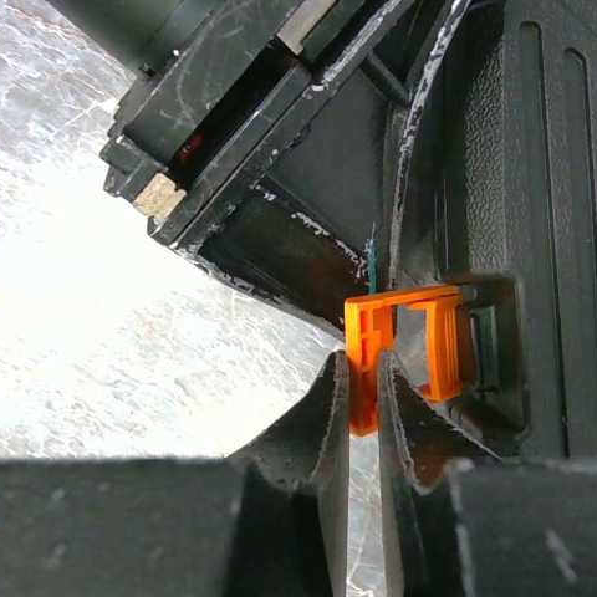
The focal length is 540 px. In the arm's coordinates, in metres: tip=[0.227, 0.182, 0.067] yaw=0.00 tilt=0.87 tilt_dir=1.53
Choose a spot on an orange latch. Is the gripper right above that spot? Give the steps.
Orange latch: at (367, 310)
Where the gripper would land: (366, 362)
Error right in the picture ≈ 0.000 m
Error up in the picture ≈ 0.015 m
Picture right, in the arm's axes = (cos(yaw), sin(yaw)) = (cos(0.00), sin(0.00)) = (1.000, 0.000)
Picture up, in the arm's axes = (-sin(yaw), cos(yaw)) = (0.000, 1.000)
Move = error right × picture right + error up × picture up = 0.000 × (1.000, 0.000) + 0.015 × (0.000, 1.000) = (0.000, 0.015) m
Target = tip + move = (0.227, 0.182) + (0.000, 0.015) = (0.227, 0.197) m
Distance to move = √(0.000² + 0.015²) = 0.015 m
Lined up (within 0.02 m)? 0.015 < 0.02, so yes
